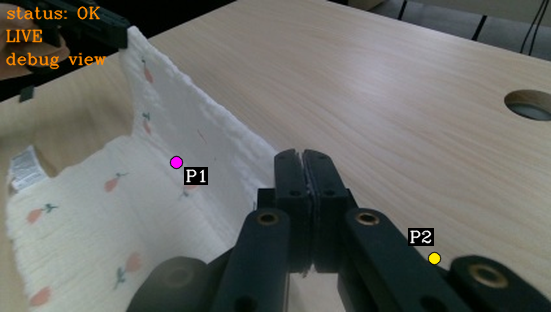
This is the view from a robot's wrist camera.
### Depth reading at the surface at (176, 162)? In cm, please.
Looks like 29.1 centimetres.

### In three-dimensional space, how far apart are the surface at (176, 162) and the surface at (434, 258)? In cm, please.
I get 24.3 centimetres.

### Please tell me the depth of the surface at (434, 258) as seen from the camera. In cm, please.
19.7 centimetres or so.

